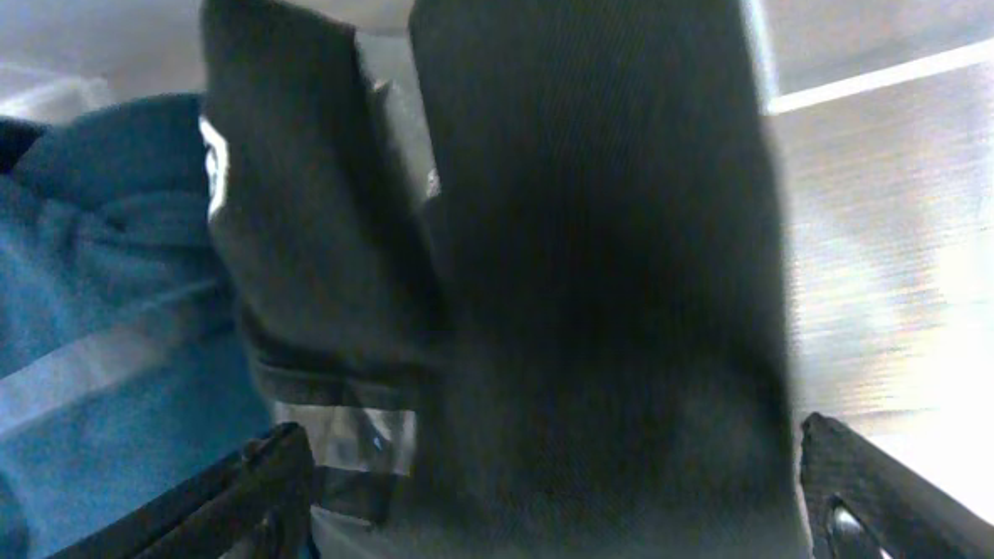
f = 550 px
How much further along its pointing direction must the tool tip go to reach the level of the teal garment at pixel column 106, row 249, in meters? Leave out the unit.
0.044
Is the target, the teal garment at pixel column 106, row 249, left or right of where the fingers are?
left
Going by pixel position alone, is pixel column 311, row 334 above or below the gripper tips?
above
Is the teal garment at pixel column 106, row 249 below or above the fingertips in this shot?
above
